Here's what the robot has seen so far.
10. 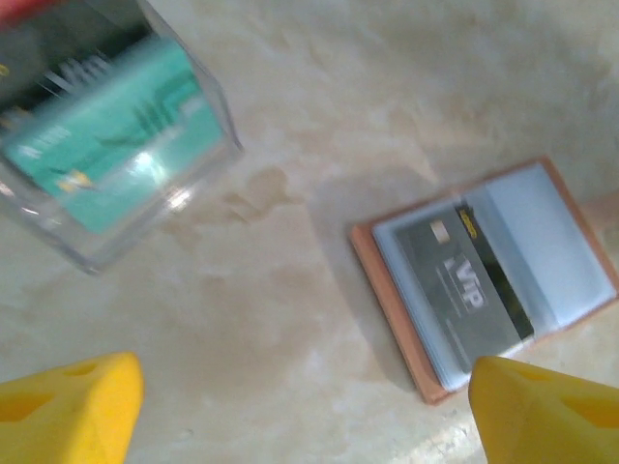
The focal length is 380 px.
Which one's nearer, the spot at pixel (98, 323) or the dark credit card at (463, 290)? the spot at pixel (98, 323)
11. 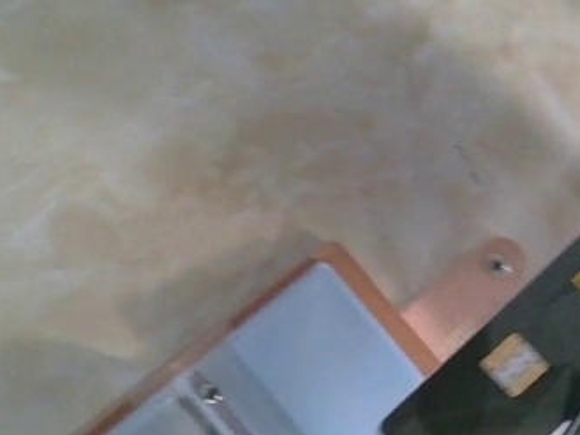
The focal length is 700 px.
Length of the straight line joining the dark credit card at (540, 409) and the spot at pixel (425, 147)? 20.3 cm
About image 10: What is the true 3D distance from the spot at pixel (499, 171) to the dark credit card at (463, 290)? 9.5 cm
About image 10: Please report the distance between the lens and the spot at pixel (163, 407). 17.9 cm
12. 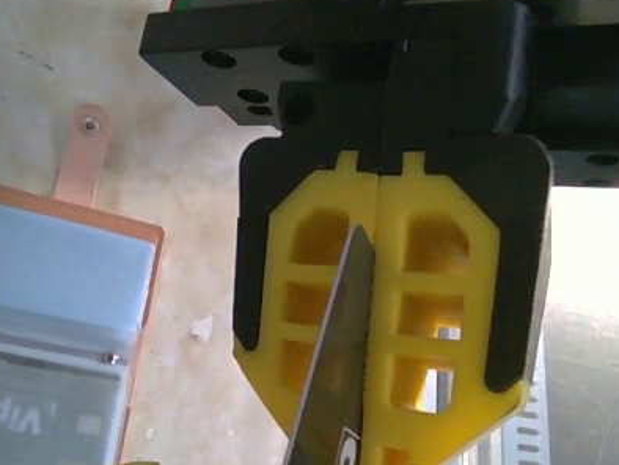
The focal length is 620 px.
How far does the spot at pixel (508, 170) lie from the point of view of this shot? 9.4 cm
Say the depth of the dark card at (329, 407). 9.3 cm
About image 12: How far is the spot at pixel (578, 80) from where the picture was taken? 11.4 cm
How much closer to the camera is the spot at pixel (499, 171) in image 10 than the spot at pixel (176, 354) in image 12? 7.6 cm
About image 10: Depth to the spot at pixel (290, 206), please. 21.9 cm
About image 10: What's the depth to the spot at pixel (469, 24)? 28.6 cm
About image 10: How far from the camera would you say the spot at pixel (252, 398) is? 18.8 cm
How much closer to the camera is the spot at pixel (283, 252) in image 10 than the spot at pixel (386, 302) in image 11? 6.2 cm
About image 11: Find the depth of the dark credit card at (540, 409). 12.6 cm
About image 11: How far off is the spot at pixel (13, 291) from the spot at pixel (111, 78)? 9.1 cm
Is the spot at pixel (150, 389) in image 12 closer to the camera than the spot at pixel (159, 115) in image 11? no
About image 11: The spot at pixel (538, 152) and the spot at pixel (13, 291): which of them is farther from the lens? the spot at pixel (538, 152)
